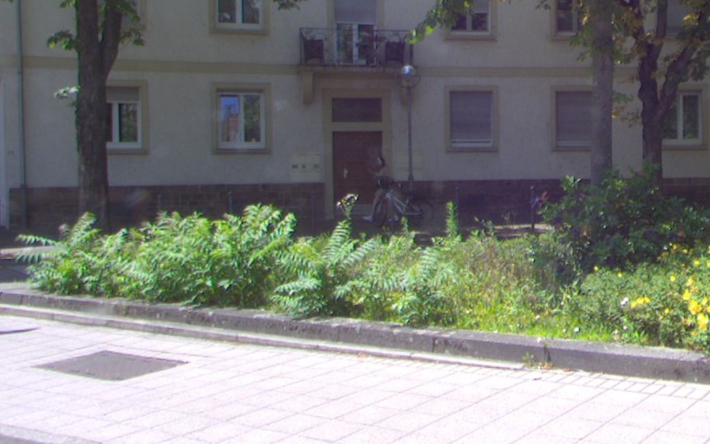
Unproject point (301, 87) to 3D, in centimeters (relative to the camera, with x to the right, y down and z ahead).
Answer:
(-136, -349, 2358)

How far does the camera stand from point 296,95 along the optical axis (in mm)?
23583

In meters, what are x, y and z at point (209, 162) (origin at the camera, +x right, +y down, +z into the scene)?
(-3.66, -1.52, 23.41)

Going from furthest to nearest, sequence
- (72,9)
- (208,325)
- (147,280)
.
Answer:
(72,9) → (147,280) → (208,325)

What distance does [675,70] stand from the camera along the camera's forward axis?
19075 millimetres

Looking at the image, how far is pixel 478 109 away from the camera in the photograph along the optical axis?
23837 millimetres

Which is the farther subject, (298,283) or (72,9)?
(72,9)

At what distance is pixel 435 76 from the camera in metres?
23.7

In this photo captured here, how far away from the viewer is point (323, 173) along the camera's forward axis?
23748mm

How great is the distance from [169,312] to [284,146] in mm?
15023

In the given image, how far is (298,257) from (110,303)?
6.35 feet

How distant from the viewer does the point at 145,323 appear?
8884 millimetres

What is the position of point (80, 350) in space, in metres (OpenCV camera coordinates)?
(-2.36, 1.09, 8.22)

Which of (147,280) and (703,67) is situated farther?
(703,67)

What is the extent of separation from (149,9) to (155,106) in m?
2.36

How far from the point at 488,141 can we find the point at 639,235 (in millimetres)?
17071

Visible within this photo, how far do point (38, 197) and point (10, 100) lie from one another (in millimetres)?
2310

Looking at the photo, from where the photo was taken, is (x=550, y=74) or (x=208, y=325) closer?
(x=208, y=325)

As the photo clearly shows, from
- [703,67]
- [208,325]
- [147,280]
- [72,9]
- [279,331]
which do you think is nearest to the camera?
[279,331]

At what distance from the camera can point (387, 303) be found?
7.66 m

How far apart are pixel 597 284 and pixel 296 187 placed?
57.8 feet

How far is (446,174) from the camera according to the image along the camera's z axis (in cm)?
2384

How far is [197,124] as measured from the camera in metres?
23.3
